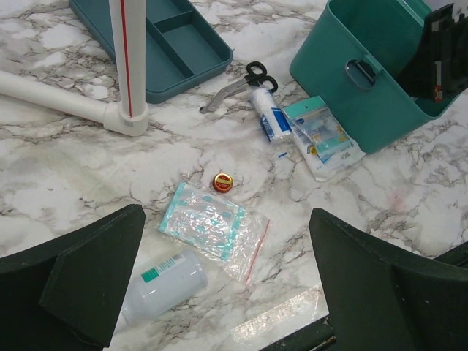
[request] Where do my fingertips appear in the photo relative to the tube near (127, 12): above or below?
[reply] Below.
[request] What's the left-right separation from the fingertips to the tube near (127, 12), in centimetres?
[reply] Left 6.9 cm.
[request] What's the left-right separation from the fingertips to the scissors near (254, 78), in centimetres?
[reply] Right 3.5 cm.
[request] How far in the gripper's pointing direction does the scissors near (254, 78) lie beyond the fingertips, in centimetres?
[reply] 33.3 cm.
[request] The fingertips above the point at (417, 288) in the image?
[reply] Yes.
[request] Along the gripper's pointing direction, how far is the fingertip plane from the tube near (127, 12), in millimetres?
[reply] 134 mm.
